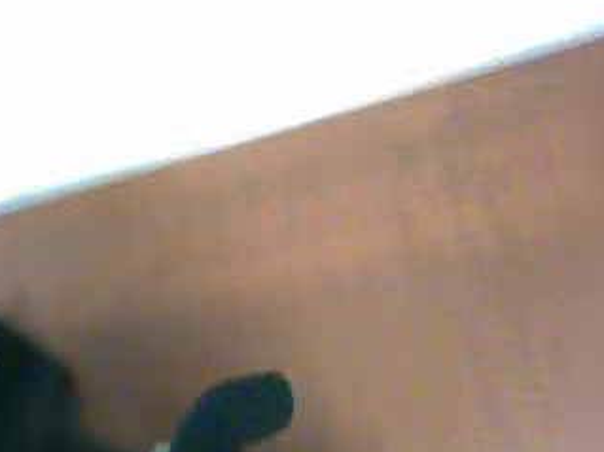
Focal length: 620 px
What depth would a depth sensor at the camera report for the spot at pixel [385, 413]?
Approximately 41.6 centimetres.
Estimate the distance between the camera and the spot at pixel [587, 61].
Approximately 49.5 centimetres.
Range to the spot at pixel [42, 331]?
Approximately 49.3 centimetres.
